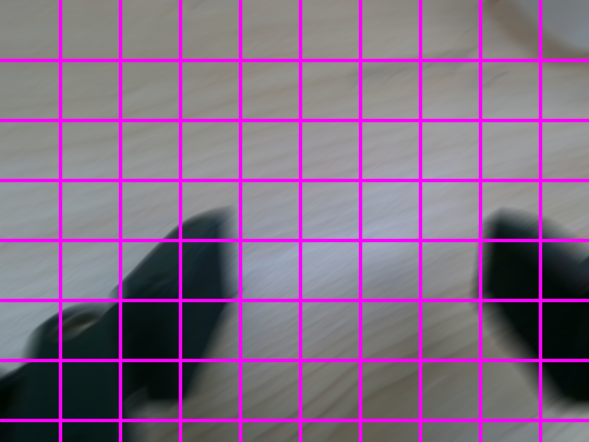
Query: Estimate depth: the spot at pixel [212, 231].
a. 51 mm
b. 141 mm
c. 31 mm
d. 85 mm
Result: d
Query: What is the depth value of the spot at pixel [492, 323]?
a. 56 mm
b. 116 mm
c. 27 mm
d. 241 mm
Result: b
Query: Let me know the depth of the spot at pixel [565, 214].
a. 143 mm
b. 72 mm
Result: a
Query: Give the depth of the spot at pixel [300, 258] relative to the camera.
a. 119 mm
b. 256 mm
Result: a
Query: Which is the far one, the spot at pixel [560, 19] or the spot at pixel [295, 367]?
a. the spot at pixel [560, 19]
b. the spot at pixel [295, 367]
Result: a
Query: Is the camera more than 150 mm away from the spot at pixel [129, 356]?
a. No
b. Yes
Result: a
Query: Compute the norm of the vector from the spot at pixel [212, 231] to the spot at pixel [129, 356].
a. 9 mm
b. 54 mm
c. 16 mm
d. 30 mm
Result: d
